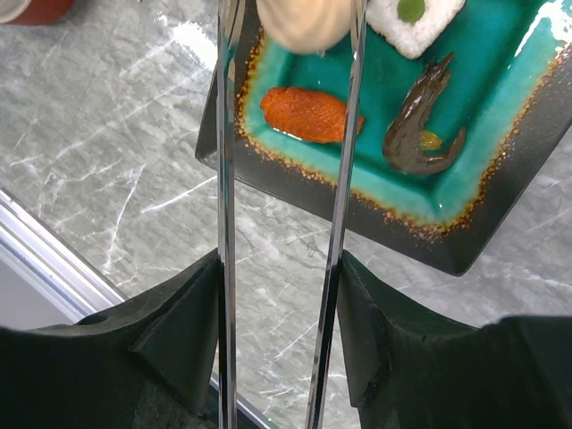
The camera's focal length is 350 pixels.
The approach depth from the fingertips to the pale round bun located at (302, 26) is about 11.5 centimeters.
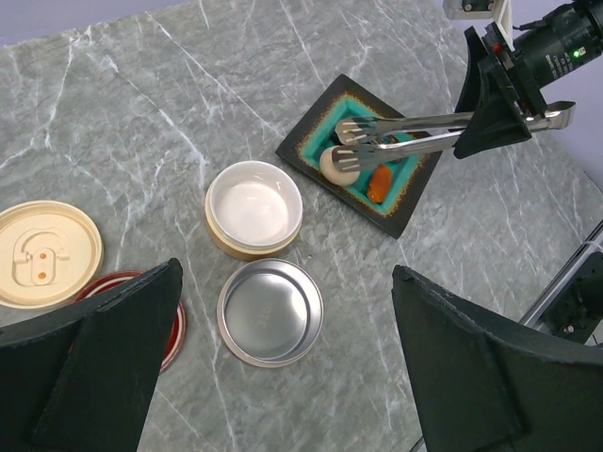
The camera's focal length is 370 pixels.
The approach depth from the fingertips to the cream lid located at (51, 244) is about 15.3 centimeters.
